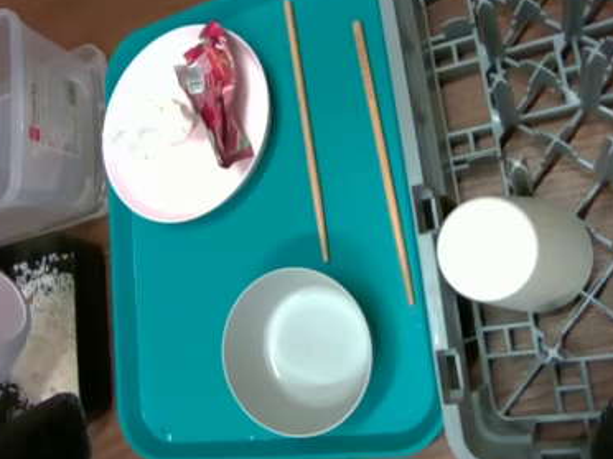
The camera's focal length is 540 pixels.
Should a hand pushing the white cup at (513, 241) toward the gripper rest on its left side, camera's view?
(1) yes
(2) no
2
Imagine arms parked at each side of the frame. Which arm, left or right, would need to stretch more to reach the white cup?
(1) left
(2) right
1
